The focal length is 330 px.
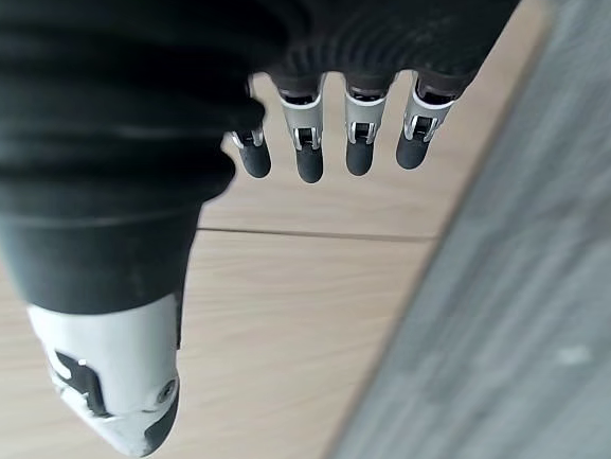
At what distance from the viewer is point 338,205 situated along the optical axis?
0.533 m

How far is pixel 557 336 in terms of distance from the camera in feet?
1.946

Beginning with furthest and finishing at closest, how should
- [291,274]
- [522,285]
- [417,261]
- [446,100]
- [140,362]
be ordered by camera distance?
1. [417,261]
2. [522,285]
3. [291,274]
4. [446,100]
5. [140,362]

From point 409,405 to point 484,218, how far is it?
49.4 cm

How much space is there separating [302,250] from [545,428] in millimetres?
560

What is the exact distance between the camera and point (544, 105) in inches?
24.50

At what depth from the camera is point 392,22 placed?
0.070 meters

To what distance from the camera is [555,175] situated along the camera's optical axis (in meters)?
0.606

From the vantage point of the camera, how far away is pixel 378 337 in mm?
822

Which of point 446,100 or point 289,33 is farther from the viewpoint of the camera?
point 446,100

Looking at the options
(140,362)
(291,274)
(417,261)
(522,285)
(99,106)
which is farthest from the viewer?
(417,261)

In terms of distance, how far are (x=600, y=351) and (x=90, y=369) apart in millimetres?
735

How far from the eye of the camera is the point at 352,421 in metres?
0.975

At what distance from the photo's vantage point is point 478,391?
0.698 meters

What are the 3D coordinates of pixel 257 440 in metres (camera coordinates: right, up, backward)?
(-0.111, -0.488, -0.746)

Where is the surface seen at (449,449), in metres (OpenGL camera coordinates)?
(0.327, -0.502, -0.742)

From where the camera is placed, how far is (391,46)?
0.078m

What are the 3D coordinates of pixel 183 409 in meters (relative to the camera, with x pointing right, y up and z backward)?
(-0.212, -0.313, -0.561)

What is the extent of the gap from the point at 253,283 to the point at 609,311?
57.3cm

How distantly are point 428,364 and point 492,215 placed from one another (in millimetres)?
374

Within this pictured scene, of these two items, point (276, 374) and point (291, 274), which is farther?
point (276, 374)

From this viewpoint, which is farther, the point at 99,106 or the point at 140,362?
the point at 140,362

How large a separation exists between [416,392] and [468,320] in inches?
9.44
